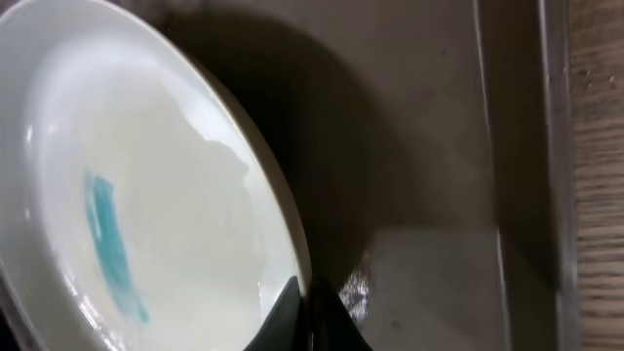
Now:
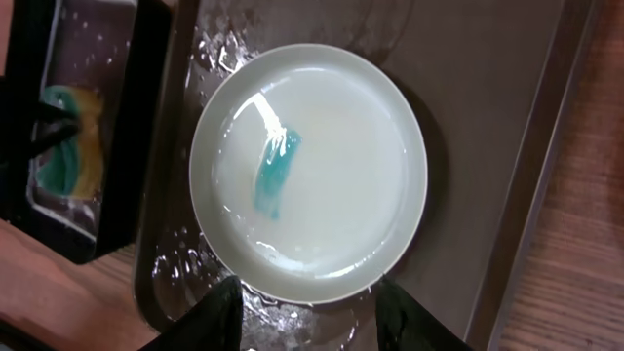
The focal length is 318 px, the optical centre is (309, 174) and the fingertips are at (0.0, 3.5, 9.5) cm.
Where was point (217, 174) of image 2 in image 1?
[71, 279]
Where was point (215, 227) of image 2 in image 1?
out of view
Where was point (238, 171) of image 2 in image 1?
[78, 265]
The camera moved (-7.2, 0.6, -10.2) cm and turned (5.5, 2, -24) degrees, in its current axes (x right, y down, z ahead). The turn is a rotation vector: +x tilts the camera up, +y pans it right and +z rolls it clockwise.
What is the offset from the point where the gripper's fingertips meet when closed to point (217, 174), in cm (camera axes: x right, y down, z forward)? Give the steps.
In image 1: (71, 279)
Lens distortion: small
Corrected for the turn = (71, 279) rotated by (-5.5, -2, 24) degrees = (18, 201)
Disparity in x = 18 − 217 = -199 px
Pixels from centre = 18 − 309 = -291 px
Depth = (focal length × move right − pixels from centre × move ahead) ÷ disparity = (318 × (-7.2) − (-291) × (-10.2)) ÷ (-199) = (-2289.6 − 2968.2) ÷ (-199) = -5257.8 ÷ (-199) = 26.4 cm
Right of the camera = (x − centre x) × depth ÷ focal length = (217 − 309) × 26.4 ÷ 318 = -7.6 cm
Down from the camera = (y − centre y) × depth ÷ focal length = (174 − 174) × 26.4 ÷ 318 = 0.0 cm
Offset = (right, down, depth) − fingertips = (-7.6, 0.0, 26.4) − (0.0, 3.5, 9.5) = (-7.6, -3.5, 16.9) cm
Between the fingers? no
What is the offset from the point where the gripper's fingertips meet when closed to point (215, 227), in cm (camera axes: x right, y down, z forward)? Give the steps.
In image 1: out of view, so can't triangulate
Estimated depth ≈ 26.4 cm
Right of the camera = (x − centre x) × depth ÷ focal length = (215 − 309) × 26.4 ÷ 318 = -7.8 cm
Down from the camera = (y − centre y) × depth ÷ focal length = (227 − 174) × 26.4 ÷ 318 = 4.4 cm
Offset = (right, down, depth) − fingertips = (-7.8, 4.4, 26.4) − (0.0, 3.5, 9.5) = (-7.8, 0.9, 16.9) cm
Between the fingers? no
